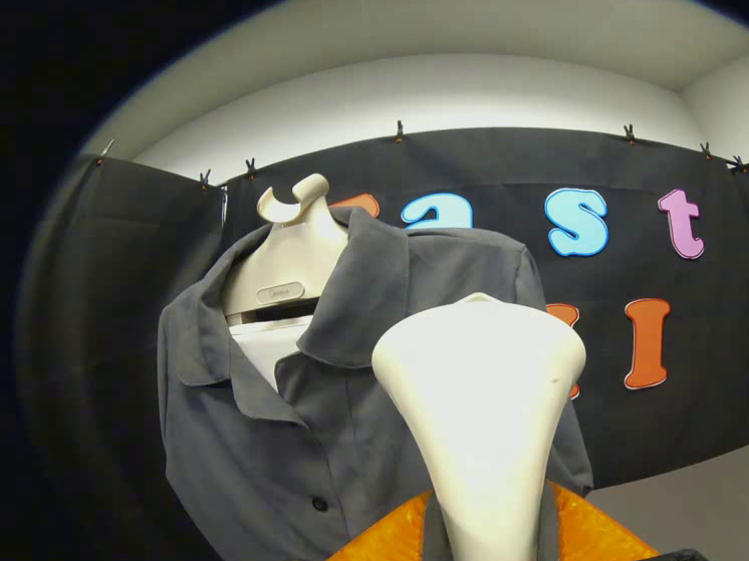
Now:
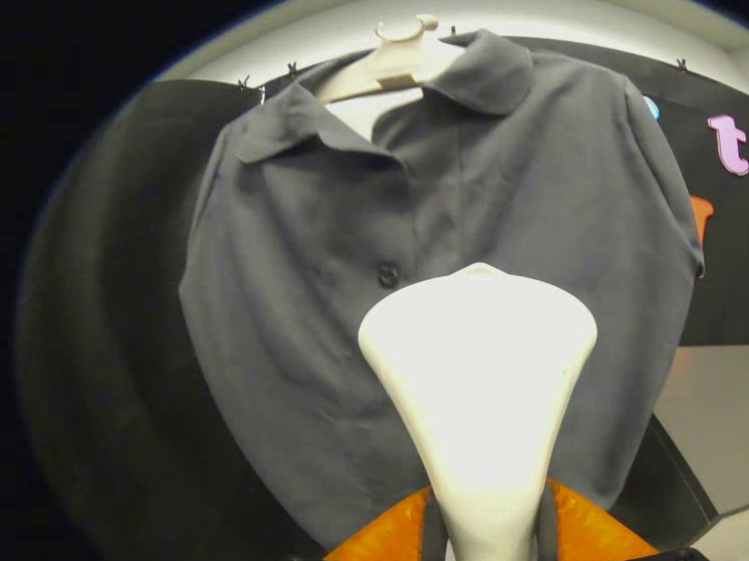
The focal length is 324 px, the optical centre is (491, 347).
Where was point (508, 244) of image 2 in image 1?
hidden
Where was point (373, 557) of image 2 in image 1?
on the gripper
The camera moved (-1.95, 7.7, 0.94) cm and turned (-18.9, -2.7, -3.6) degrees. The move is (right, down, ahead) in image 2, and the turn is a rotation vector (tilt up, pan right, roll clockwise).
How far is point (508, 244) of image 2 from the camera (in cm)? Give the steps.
Same point in image 1: hidden, so can't triangulate
Depth by eye ≈ 23.0 cm
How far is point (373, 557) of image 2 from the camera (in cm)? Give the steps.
Same point in image 1: it moves with the camera, so can't triangulate
Depth by eye ≈ 7.5 cm
